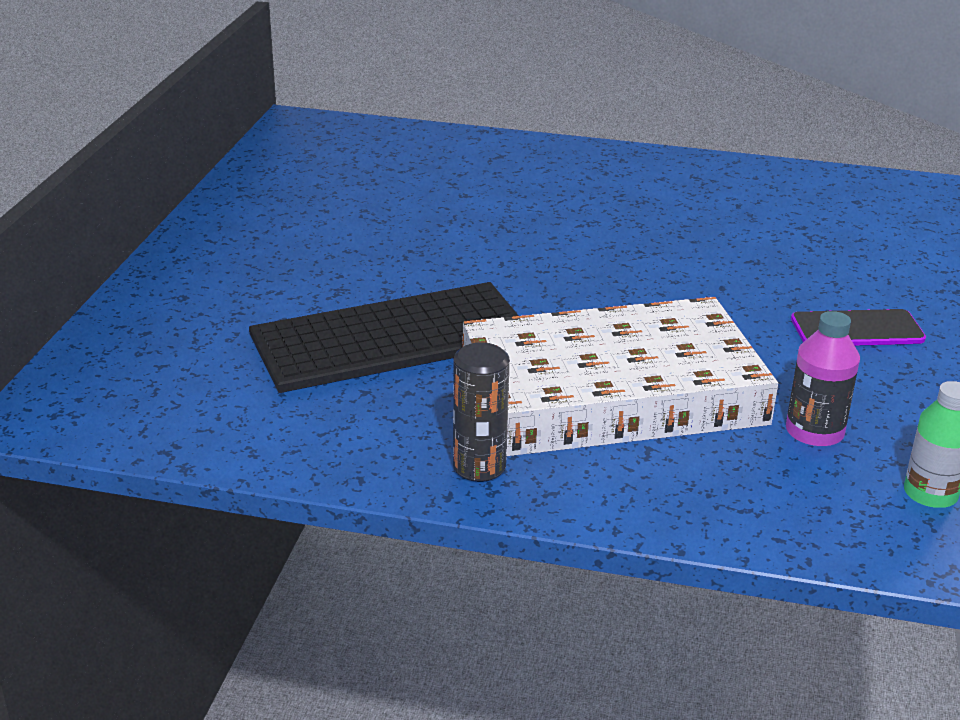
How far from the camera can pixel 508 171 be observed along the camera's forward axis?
6.351ft

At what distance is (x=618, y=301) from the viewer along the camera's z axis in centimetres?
162.3

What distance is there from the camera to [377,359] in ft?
4.848

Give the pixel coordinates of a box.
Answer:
(627, 374)

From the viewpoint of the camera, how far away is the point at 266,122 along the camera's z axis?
2.073m

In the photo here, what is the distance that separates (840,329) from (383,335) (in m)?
0.504

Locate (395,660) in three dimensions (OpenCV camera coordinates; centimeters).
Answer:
(-14.6, 52.0, 231.6)

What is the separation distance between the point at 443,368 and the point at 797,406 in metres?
0.387

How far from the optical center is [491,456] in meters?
1.299

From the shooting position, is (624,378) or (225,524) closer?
(624,378)

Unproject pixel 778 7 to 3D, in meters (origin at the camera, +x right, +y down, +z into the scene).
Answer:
(1.065, -1.258, 4.773)

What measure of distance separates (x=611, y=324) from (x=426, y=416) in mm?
232

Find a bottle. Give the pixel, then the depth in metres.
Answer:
(823,383), 1.338 metres

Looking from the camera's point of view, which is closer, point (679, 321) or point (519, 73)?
point (679, 321)

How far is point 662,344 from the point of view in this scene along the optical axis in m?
1.437

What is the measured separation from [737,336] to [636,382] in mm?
152

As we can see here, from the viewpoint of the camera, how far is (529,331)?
1.455 m

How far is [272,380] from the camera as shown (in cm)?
146.0

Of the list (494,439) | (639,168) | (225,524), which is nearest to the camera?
(494,439)
